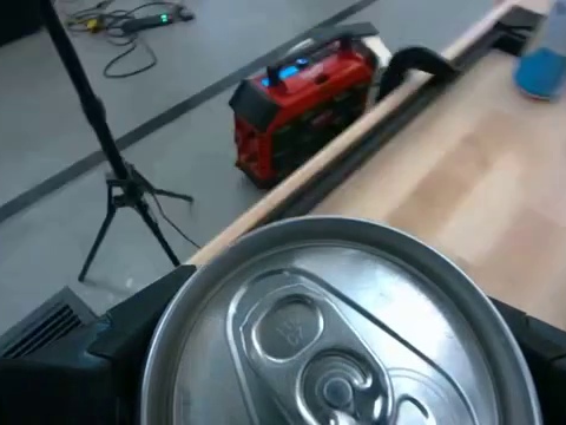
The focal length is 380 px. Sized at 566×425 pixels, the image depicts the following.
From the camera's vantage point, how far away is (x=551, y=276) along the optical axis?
12.55 inches

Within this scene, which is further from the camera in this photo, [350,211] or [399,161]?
[399,161]

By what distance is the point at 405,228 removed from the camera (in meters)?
0.343

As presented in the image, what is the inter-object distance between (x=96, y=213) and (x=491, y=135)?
4.283 ft

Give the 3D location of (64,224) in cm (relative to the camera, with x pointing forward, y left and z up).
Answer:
(132.5, 77.9, -4.4)

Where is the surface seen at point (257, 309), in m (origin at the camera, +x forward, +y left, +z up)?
(0.068, 0.005, -0.017)

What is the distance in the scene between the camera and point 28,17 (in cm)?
205.2

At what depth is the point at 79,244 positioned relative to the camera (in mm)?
1278

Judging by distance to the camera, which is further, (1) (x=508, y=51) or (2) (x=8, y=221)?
(2) (x=8, y=221)

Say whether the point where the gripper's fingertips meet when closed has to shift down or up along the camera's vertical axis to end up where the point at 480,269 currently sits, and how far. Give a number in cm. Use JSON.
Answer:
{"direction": "down", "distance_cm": 2.7}

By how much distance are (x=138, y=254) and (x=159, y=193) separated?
0.215 m

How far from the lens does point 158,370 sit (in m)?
0.063

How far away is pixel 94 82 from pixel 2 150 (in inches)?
20.78

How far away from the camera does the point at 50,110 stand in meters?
1.714

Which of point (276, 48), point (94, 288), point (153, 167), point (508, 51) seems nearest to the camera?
point (508, 51)

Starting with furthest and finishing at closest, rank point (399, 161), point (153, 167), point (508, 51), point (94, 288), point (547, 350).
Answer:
point (153, 167), point (94, 288), point (508, 51), point (399, 161), point (547, 350)

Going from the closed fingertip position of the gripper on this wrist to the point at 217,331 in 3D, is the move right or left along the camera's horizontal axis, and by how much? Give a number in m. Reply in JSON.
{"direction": "left", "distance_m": 0.018}

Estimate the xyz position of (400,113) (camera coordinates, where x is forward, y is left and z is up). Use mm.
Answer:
(416, -126, 106)

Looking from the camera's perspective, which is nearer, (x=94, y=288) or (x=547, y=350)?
(x=547, y=350)

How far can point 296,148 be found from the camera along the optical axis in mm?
1260

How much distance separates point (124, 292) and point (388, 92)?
1022 millimetres

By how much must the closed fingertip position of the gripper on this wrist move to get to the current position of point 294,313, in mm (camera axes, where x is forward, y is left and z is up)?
(-42, 4, 2)

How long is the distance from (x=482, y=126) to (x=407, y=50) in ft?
0.398

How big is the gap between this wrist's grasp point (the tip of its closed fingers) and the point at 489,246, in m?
0.284

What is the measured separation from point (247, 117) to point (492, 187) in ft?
2.847

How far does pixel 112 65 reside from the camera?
6.235 feet

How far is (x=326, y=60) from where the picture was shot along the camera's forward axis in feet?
3.869
